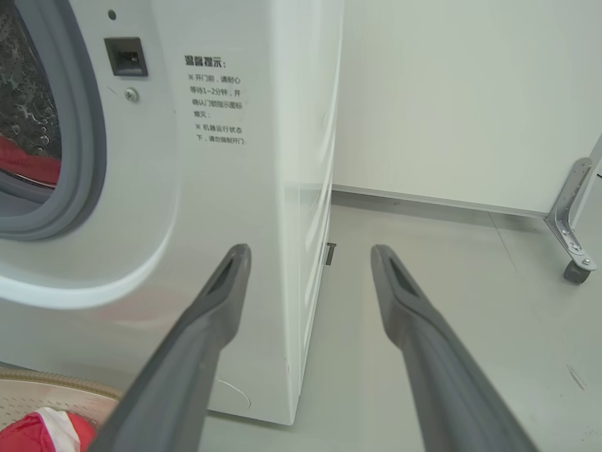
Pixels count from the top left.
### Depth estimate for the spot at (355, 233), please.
about 79 cm

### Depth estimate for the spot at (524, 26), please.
about 53 cm

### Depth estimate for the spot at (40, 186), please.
about 32 cm

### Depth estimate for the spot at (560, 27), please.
about 52 cm

